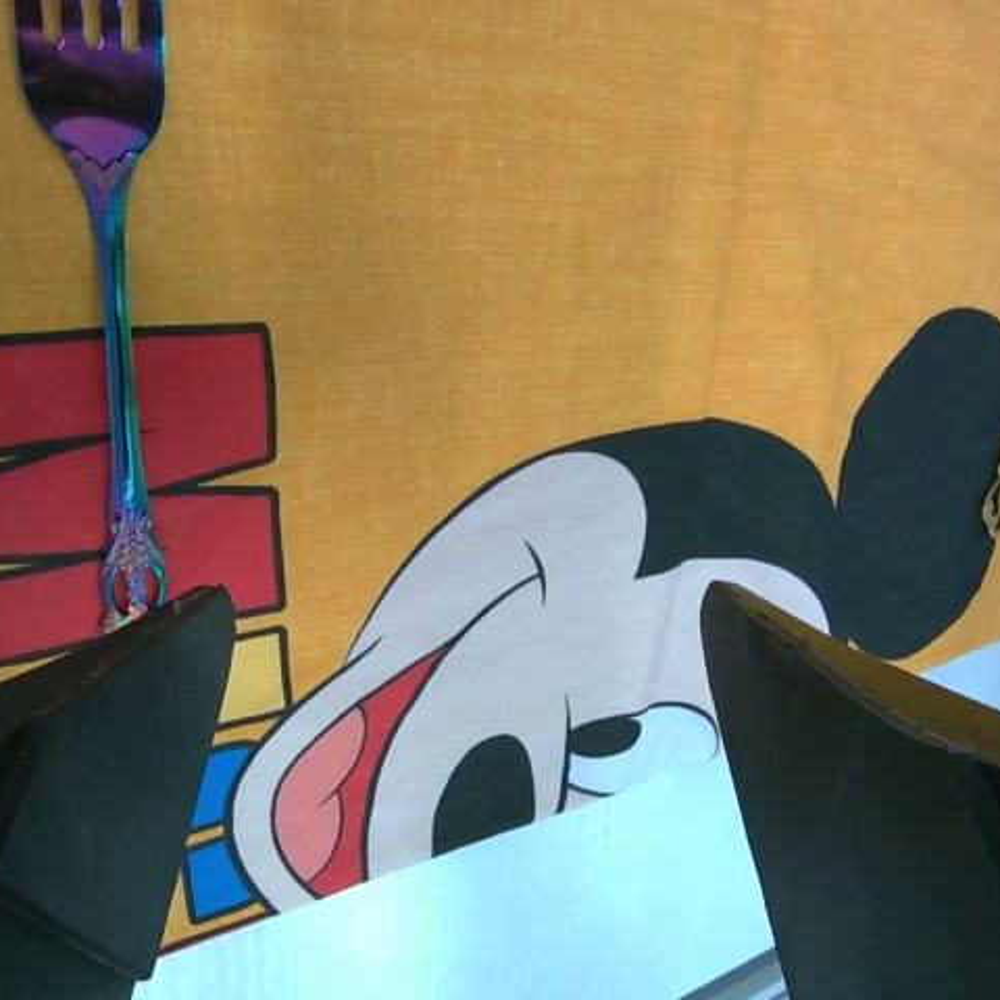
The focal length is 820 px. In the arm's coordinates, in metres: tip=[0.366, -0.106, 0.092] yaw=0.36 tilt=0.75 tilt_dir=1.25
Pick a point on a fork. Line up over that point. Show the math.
Fork: at (94, 78)
Going straight down, the gripper lands at: (322, 500)
Offset right in the picture ≈ -0.043 m
Offset up in the picture ≈ 0.095 m
Picture right, in the arm's axes = (cos(yaw), sin(yaw)) = (cos(0.36), sin(0.36)) = (0.936, 0.352)
Picture up, in the arm's axes = (-sin(yaw), cos(yaw)) = (-0.352, 0.936)
Move = offset right * picture right + offset up * picture up = -0.043 * (0.936, 0.352) + 0.095 * (-0.352, 0.936) = (-0.074, 0.074) m
New position = tip + move = (0.366, -0.106) + (-0.074, 0.074) = (0.292, -0.032) m
Distance to move = sqrt((-0.074)^2 + 0.074^2) = 0.105 m
Already lined up (within 0.02 m)? 0.105 >= 0.02, so no
